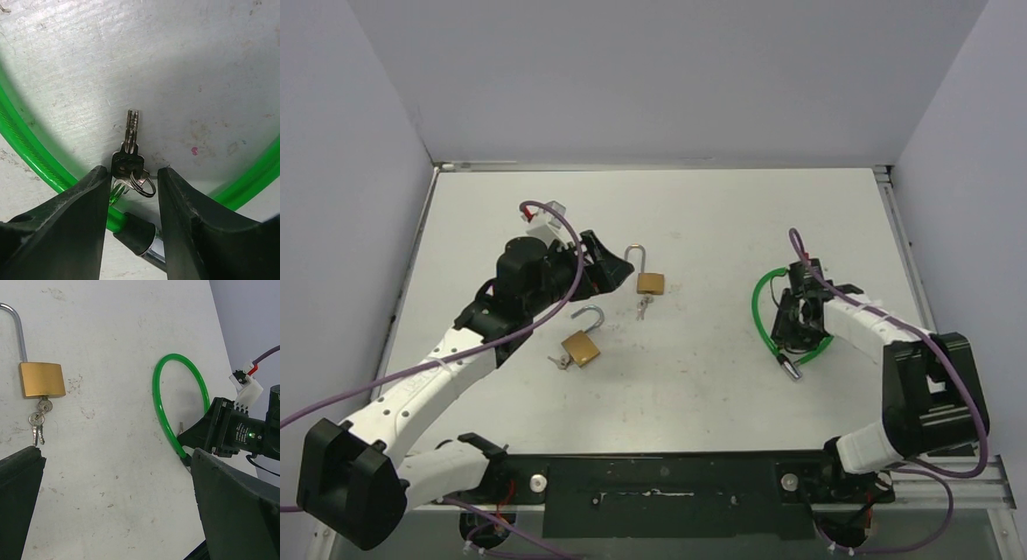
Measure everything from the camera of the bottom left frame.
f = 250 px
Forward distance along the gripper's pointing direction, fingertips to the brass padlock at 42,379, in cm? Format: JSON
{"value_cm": 17.3}
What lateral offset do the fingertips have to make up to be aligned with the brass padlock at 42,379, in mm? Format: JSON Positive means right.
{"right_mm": -104}
